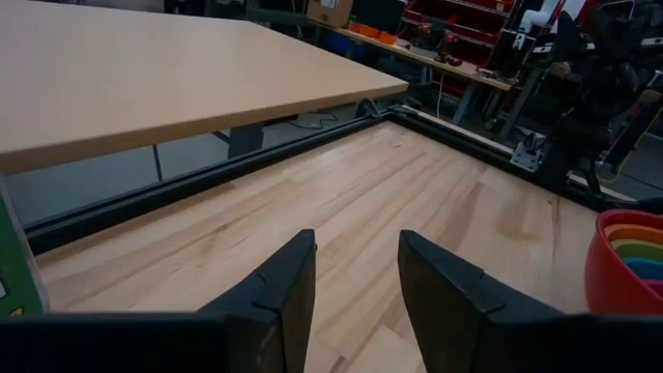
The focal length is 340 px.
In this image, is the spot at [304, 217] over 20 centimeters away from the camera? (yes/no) yes
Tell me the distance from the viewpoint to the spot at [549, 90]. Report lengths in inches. 107.9 inches
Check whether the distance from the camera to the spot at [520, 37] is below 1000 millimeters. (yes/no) no
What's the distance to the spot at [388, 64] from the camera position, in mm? 3430 millimeters
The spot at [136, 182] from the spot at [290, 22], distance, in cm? 309.0 centimeters
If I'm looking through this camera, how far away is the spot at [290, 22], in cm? 307.8 centimeters
